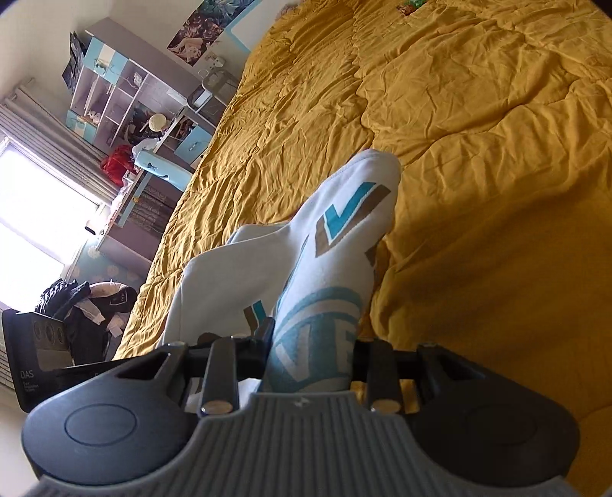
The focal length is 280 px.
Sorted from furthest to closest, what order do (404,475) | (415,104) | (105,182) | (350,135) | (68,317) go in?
(105,182) → (68,317) → (350,135) → (415,104) → (404,475)

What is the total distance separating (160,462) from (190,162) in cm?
225.5

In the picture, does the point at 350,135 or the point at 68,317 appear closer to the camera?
the point at 350,135

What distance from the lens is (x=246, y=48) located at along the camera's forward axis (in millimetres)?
1514

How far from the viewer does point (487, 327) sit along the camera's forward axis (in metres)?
0.187

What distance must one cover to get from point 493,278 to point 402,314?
8.8 centimetres

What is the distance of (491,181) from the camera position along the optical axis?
0.773 ft

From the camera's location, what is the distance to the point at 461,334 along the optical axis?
0.201 m

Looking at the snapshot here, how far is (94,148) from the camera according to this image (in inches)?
79.57

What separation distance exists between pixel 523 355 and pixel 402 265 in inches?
5.68

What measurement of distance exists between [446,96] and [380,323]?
1.119 feet

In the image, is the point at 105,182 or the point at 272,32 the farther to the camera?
the point at 105,182

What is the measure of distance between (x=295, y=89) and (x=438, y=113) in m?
0.722

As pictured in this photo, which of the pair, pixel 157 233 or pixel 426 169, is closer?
pixel 426 169

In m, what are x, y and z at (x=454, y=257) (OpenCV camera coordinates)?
(0.132, 0.001, 0.227)

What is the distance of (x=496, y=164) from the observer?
0.240 meters

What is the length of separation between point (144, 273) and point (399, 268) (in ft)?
7.946

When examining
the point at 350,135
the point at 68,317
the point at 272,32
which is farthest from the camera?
the point at 68,317

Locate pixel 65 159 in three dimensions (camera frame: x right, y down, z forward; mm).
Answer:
(-2120, -866, 1783)

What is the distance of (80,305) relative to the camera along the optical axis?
151.3 centimetres

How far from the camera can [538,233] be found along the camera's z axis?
180 millimetres

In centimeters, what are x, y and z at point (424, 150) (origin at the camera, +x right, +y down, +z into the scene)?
(15.7, -13.8, 33.1)

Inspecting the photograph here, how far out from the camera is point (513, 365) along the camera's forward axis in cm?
16.1
